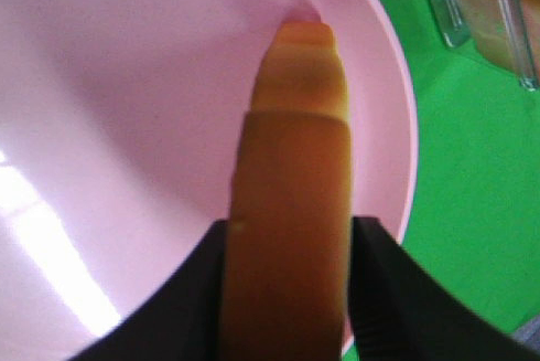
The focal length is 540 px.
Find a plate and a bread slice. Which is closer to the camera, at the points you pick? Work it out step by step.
Plate: at (116, 4), depth ~ 16.2 cm
Bread slice: at (288, 240), depth ~ 8.0 cm
Compare the depths: 8.0 < 16.2
Closer: bread slice
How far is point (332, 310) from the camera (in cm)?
8.0
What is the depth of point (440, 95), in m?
0.254
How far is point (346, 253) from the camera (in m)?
0.084
